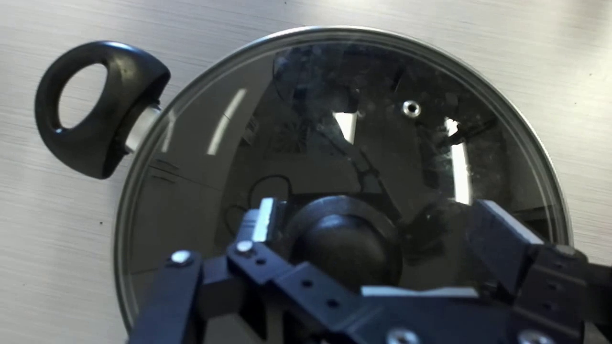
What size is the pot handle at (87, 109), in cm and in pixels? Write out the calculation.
Physical span: about 8.5 cm
Edge pixels: (57, 158), (128, 46)
Apparent span = sqrt((128 - 57)^2 + (158 - 46)^2) = 133 px
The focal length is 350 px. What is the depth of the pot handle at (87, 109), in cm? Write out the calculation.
Distance = focal length * physical span / apparent span = 350 * 8.5 / 133 = 22.4 cm
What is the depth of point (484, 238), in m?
0.147
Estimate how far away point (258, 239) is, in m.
0.123
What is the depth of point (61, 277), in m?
0.309
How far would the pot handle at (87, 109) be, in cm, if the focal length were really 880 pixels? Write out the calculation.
Distance = focal length * physical span / apparent span = 880 * 8.5 / 133 = 56.2 cm
